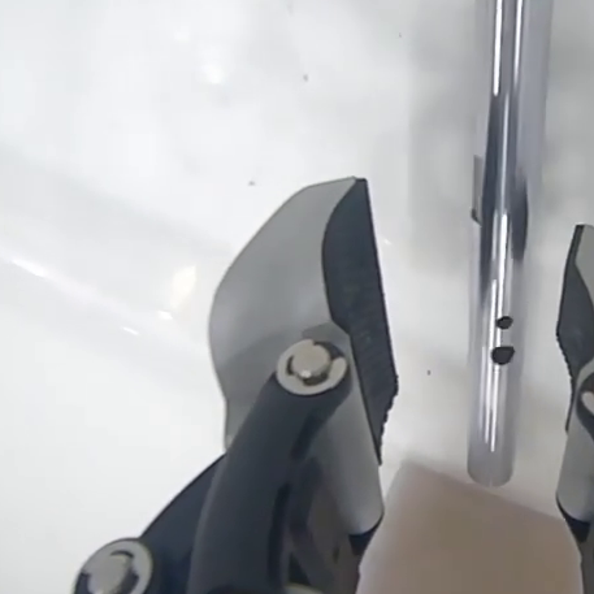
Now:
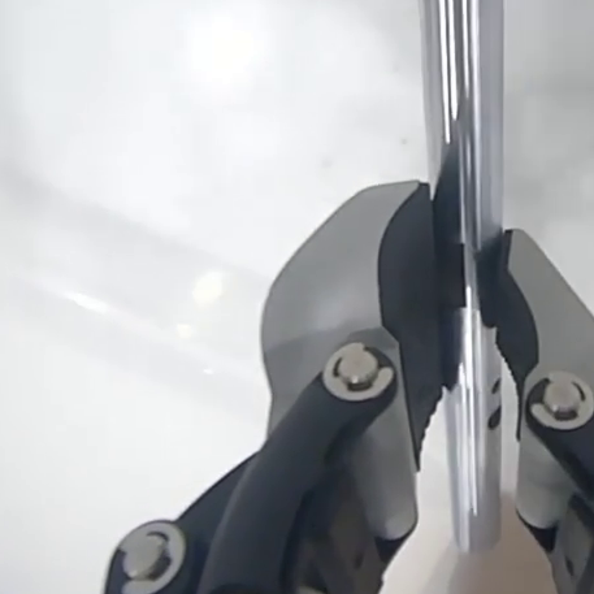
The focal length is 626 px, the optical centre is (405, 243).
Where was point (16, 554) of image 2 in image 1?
out of view
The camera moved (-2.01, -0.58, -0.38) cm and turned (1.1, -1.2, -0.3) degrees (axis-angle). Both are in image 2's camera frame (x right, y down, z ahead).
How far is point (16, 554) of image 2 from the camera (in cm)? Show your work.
Match in image 1: out of view, so can't triangulate
Estimated depth ~ 31.6 cm
